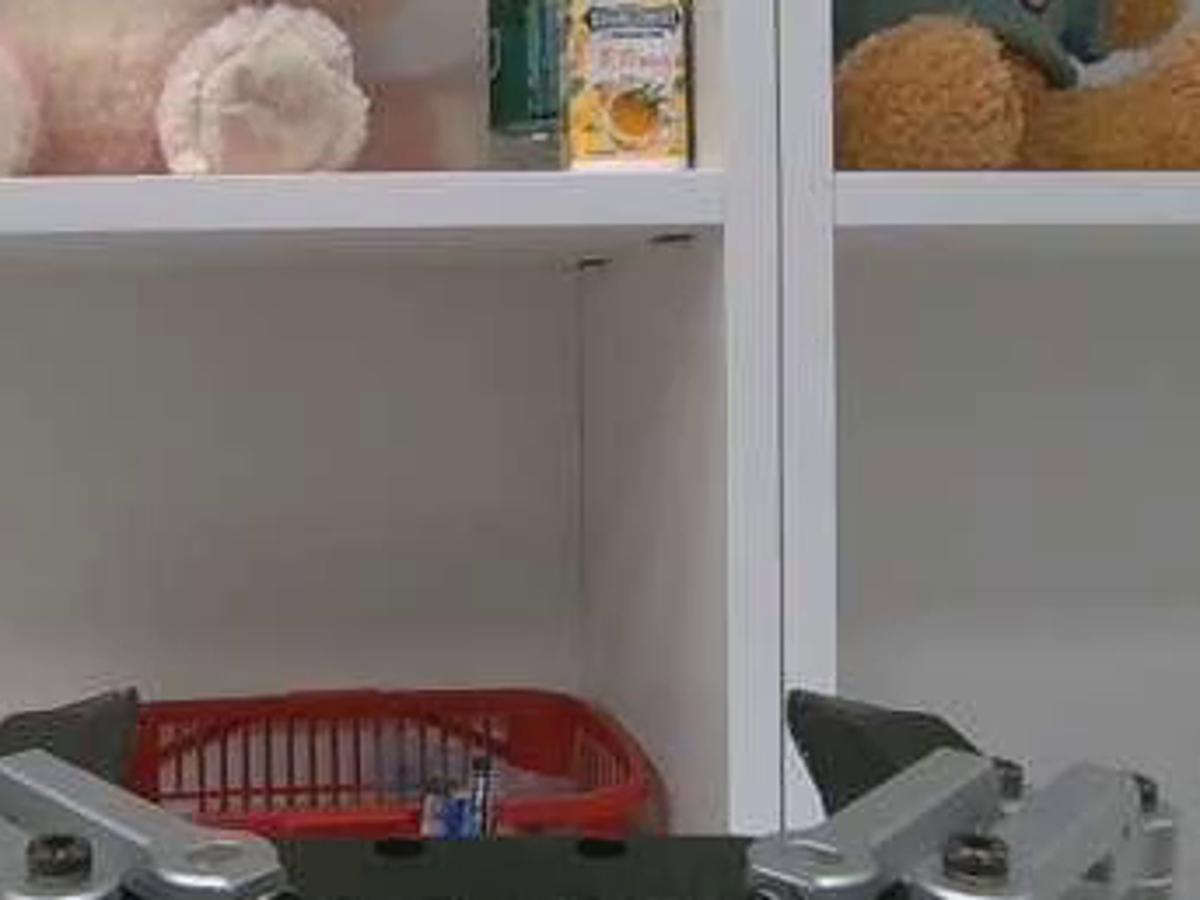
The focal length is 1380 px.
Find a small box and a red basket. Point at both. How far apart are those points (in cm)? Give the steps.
Small box: at (620, 5), depth ~ 48.5 cm
Red basket: at (334, 761), depth ~ 68.1 cm
Gap in the image plane ~ 33.7 cm
Depth gap = 68.1 - 48.5 = 19.6 cm
Distance = sqrt(gap in the image plane**2 + depth gap**2) = sqrt(33.7**2 + 19.6**2) = 39.0 cm
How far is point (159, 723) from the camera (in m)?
0.671
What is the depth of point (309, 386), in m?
0.687
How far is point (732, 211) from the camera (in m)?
0.459
